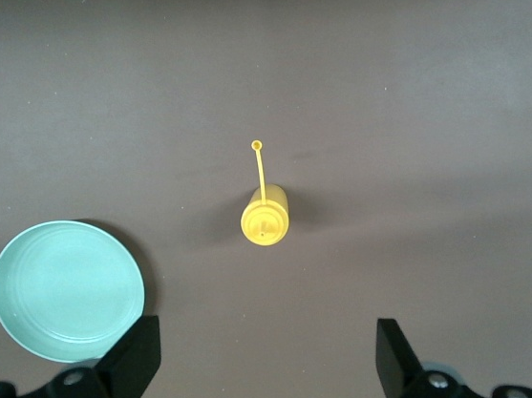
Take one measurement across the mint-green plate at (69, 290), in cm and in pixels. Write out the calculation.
Real size ≈ 19.2 cm
Edges: (16, 341), (113, 238)
Size in the image = √((113 - 16)² + (341 - 238)²) = 141 px
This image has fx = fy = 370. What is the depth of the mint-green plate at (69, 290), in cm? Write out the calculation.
Distance = focal length · real size / size in the image = 370 · 19.2 / 141 = 50.4 cm
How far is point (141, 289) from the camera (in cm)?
49.4
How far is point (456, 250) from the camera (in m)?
0.527
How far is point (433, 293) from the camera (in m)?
0.534
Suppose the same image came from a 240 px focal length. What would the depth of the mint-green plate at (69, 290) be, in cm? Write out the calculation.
Distance = focal length · real size / size in the image = 240 · 19.2 / 141 = 32.7 cm
